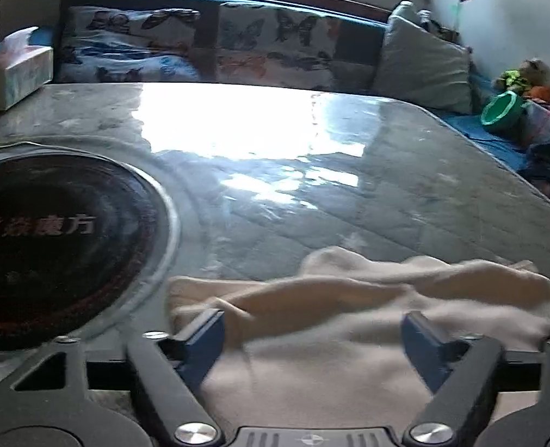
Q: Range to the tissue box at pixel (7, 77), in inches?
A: ~15.1 in
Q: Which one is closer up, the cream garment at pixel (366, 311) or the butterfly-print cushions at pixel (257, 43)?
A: the cream garment
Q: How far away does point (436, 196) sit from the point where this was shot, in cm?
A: ~40.2 cm
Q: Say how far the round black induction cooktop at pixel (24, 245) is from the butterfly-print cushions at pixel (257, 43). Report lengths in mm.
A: ~1724 mm
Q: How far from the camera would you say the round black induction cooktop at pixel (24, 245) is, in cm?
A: ~24.5 cm
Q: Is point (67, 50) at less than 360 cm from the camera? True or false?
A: true
